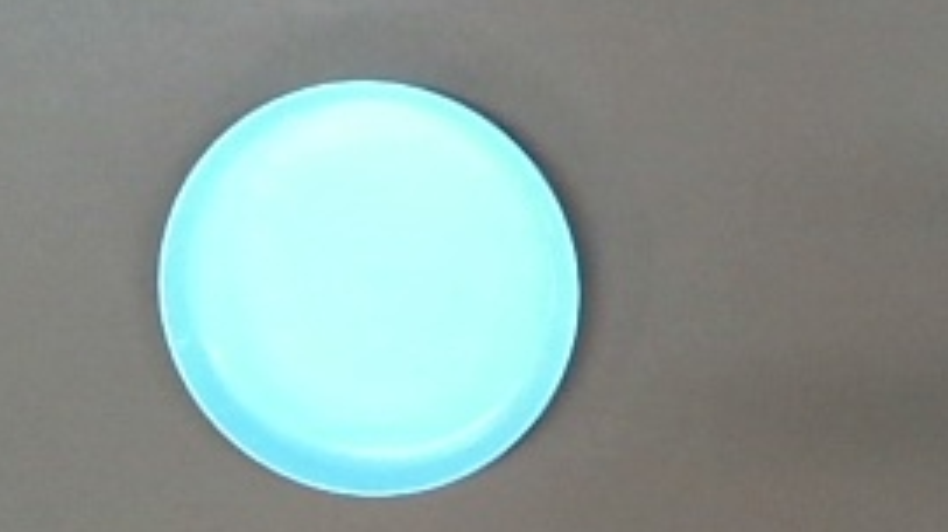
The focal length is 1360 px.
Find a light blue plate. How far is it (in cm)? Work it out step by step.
Pixel: (372, 257)
Edge pixels: (221, 139), (520, 438)
Span in pixels = √((520 − 221)² + (438 − 139)²) = 423 px
Physical span ≈ 18.7 cm
Depth = focal length × physical span / span in pixels = 1360 × 18.7 / 423 = 60.1 cm
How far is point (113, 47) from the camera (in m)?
0.60
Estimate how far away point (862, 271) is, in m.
0.61
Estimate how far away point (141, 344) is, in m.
0.62
